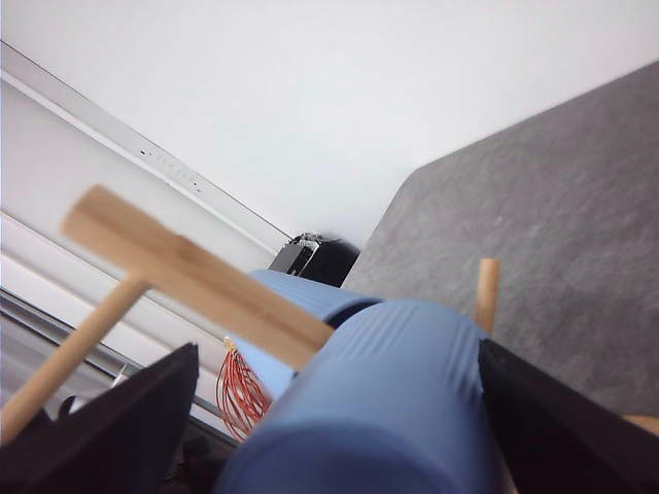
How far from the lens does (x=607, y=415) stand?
86mm

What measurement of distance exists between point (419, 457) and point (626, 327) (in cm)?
33.6

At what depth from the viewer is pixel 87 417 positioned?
0.279ft

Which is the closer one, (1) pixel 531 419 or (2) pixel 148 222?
(1) pixel 531 419

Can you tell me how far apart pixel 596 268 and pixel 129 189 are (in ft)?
7.857

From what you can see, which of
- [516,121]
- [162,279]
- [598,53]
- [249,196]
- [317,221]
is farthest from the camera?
[249,196]

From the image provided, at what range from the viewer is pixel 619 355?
13.75 inches

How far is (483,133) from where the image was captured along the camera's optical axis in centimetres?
79.9

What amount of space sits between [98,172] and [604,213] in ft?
8.002

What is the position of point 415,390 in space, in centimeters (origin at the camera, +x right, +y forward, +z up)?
(1.8, 11.0, -3.4)

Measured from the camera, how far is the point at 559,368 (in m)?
0.389

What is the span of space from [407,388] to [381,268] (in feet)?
2.456

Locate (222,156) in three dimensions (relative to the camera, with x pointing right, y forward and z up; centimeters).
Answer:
(-43.8, 176.9, 33.7)

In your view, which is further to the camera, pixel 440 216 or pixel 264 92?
pixel 264 92

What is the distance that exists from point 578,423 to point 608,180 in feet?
1.524

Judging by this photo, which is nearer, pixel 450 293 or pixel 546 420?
pixel 546 420

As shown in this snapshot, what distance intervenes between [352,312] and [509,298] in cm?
32.9

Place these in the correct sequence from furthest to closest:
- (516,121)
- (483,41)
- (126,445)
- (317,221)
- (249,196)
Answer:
(249,196) > (317,221) > (516,121) > (483,41) > (126,445)

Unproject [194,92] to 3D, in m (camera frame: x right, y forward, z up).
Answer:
(-0.426, 1.378, 0.453)

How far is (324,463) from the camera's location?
0.096 m

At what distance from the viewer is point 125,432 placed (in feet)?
0.287

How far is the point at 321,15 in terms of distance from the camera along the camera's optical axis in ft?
2.544

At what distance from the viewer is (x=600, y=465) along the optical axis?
0.247 feet
